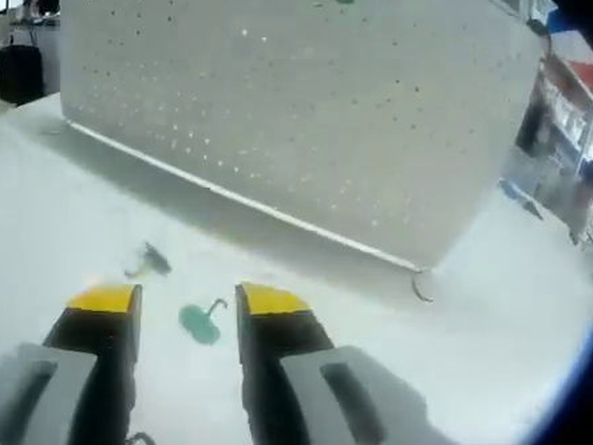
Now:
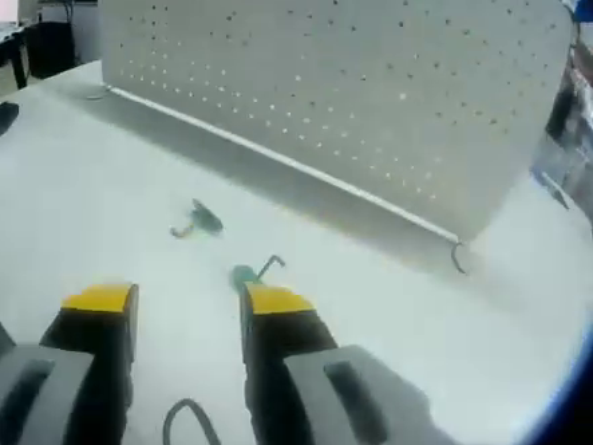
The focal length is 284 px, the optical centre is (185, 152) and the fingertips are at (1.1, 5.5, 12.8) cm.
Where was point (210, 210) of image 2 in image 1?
[160, 252]
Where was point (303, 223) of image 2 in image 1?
[252, 261]
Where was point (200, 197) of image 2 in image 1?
[150, 238]
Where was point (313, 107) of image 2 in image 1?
[266, 145]
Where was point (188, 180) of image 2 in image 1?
[139, 221]
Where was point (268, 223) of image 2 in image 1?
[216, 263]
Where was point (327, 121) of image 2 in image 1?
[281, 158]
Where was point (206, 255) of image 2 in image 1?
[156, 296]
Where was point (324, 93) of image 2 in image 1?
[278, 129]
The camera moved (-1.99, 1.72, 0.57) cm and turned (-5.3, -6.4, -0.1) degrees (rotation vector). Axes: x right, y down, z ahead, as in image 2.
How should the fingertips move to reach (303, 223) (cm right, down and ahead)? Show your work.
Same point in image 1: (252, 261)
Lens distortion: too large to triangulate
Estimated depth ≈ 29.5 cm
Right of the camera ≈ 13.3 cm
Down from the camera ≈ 8.0 cm
From the fingertips = (right, down, depth) - fingertips = (13.3, 8.0, 29.5) - (1.1, 5.5, 12.8) = (12.2, 2.5, 16.7) cm
Between the fingers? no
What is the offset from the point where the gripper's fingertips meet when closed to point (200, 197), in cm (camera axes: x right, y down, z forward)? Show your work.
Same point in image 1: (150, 238)
Lens distortion: too large to triangulate
Estimated depth ≈ 32.3 cm
Right of the camera = (x - centre x) * depth / focal length = (200 - 185) * 32.3 / 284 = 1.7 cm
Down from the camera = (y - centre y) * depth / focal length = (197 - 152) * 32.3 / 284 = 5.1 cm
From the fingertips = (right, down, depth) - fingertips = (1.7, 5.1, 32.3) - (1.1, 5.5, 12.8) = (0.6, -0.4, 19.5) cm
Between the fingers? no
